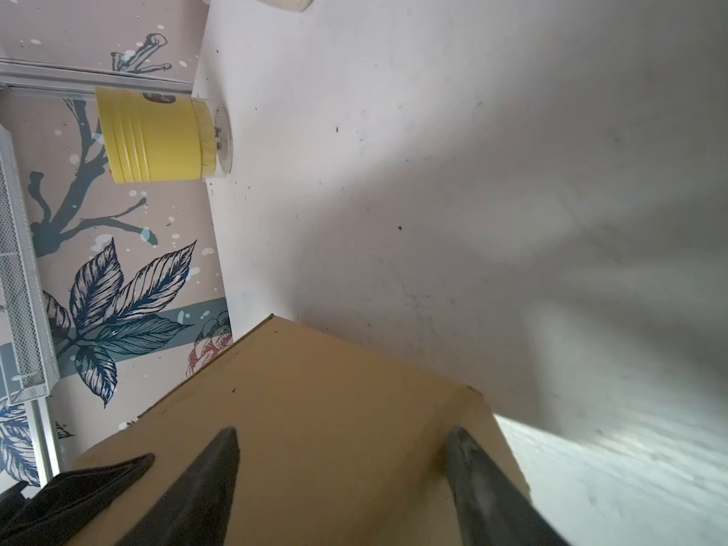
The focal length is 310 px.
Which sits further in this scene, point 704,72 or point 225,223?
point 225,223

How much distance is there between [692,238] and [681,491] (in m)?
0.075

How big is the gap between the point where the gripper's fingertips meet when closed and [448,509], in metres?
0.041

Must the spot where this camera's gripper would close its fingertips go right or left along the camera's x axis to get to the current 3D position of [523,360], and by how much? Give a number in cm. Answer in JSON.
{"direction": "right", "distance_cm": 7.6}

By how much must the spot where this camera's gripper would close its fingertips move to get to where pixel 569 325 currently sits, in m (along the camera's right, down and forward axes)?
(0.084, -0.031, 0.027)

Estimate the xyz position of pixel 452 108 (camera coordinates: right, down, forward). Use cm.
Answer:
(4.0, -7.1, 14.3)

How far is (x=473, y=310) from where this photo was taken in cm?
15.4

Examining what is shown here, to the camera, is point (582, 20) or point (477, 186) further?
point (477, 186)

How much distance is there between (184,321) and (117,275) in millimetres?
167

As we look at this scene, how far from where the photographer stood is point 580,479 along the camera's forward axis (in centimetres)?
12.8

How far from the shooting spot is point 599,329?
114 mm

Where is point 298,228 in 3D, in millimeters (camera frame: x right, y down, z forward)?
(-66, -42, 302)

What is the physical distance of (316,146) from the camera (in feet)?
0.810

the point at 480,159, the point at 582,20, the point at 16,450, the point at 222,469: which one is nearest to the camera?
the point at 222,469

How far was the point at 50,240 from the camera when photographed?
569mm

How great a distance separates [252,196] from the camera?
0.409 metres

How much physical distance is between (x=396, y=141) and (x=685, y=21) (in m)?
0.111

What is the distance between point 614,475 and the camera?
0.118 meters

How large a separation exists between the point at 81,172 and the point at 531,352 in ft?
2.738

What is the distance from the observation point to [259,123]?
0.345 meters

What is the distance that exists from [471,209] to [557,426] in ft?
0.301

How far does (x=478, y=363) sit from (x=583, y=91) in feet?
0.366

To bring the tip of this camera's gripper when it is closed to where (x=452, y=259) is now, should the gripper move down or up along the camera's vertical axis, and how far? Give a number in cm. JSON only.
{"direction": "up", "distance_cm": 5.6}

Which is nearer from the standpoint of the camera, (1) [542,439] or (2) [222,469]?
(2) [222,469]

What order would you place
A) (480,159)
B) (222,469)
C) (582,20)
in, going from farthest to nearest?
(480,159), (582,20), (222,469)

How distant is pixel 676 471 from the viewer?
0.105 m

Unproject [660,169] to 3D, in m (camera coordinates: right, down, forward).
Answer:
(0.085, -0.028, 0.094)
